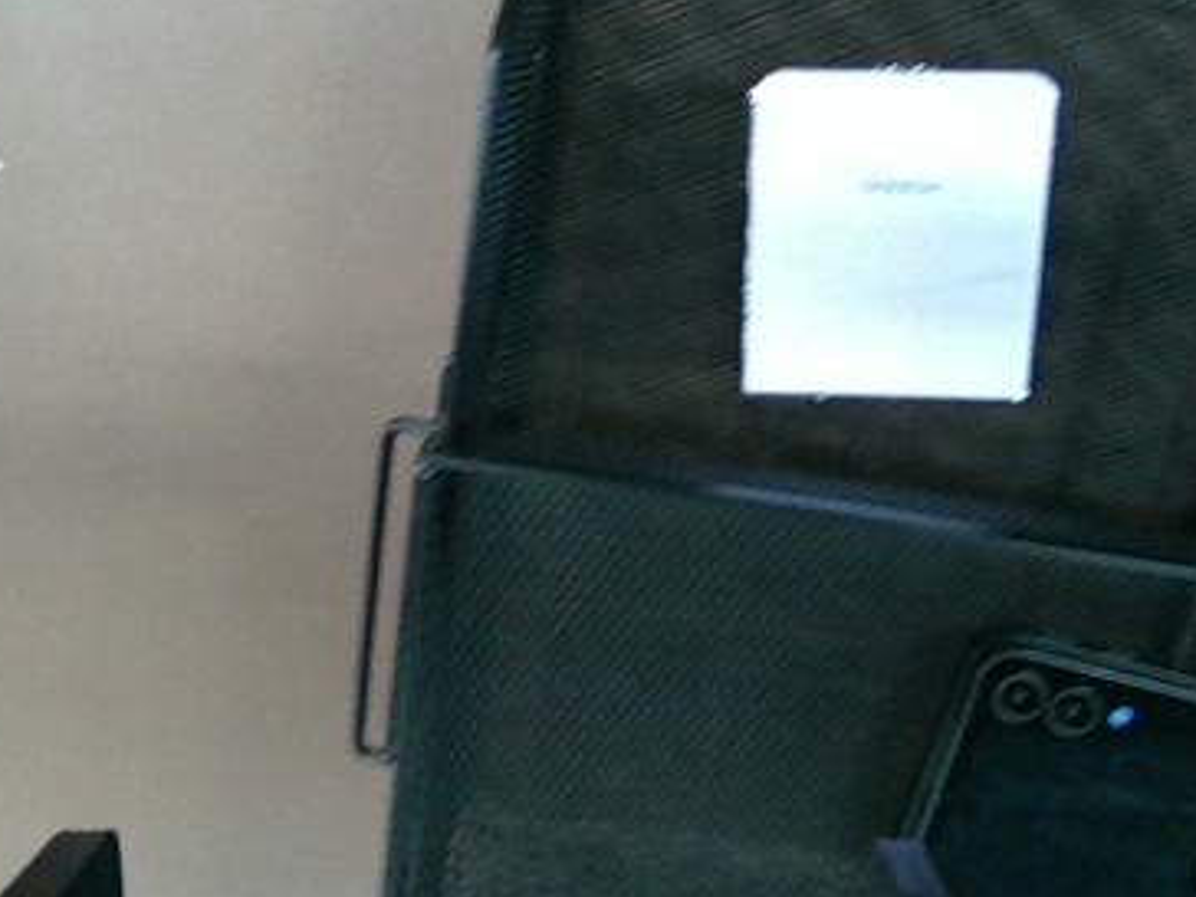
Input: If this photo were flipped upside down, would the pale lavender-white phone seen at (905, 231) appear above the small squarish black phone seen at (1079, 819)?
[A] yes
[B] no
Output: [B] no
Input: With col = int(2 * x / width), which index would the pale lavender-white phone seen at (905, 231) get, column 1 or column 0?
[A] column 1
[B] column 0
Output: [A] column 1
Input: To hide the small squarish black phone seen at (1079, 819), which half of the photo should you cover, the left or right?
[A] right
[B] left
Output: [A] right
